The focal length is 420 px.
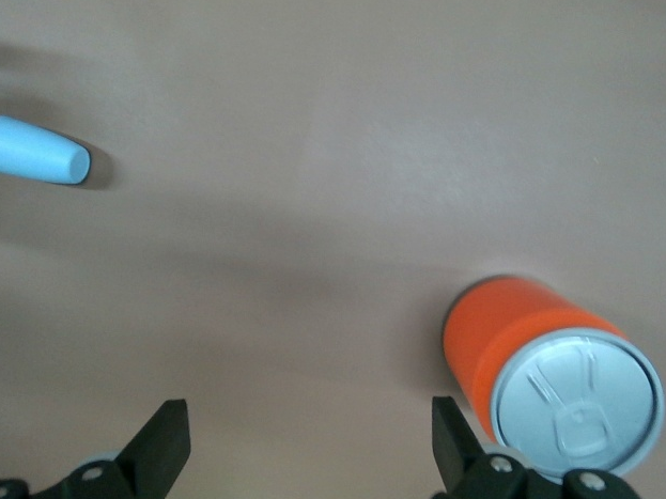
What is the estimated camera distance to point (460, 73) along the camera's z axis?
0.56 m

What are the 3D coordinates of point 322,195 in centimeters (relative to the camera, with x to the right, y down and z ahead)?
(-1.5, -7.8, 59.5)

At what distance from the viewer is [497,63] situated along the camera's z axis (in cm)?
55.2

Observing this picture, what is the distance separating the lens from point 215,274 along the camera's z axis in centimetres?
62.4

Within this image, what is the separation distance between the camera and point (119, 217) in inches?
24.50

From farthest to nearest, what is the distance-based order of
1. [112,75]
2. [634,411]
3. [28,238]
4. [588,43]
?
[28,238] → [112,75] → [588,43] → [634,411]

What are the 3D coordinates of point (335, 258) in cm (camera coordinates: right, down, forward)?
(0.3, 1.3, 60.7)

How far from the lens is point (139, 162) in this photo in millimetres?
608

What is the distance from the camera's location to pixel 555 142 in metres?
0.56

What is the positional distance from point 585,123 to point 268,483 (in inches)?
28.39

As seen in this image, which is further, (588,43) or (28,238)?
(28,238)

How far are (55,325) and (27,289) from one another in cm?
7.1

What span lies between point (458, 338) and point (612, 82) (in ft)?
1.31

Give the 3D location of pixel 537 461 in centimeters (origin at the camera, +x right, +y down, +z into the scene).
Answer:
(21.1, 21.9, 41.9)

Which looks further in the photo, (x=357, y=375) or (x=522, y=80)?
(x=357, y=375)

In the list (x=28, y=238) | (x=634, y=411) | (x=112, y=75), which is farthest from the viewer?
(x=28, y=238)

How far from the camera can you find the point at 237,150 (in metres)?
0.59

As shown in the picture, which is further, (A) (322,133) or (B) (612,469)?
(A) (322,133)

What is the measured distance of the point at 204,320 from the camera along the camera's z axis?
0.64 metres

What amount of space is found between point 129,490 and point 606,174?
65.1 centimetres

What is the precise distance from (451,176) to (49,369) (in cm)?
69.7

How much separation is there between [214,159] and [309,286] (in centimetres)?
23.0

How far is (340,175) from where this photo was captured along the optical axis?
58.9 cm
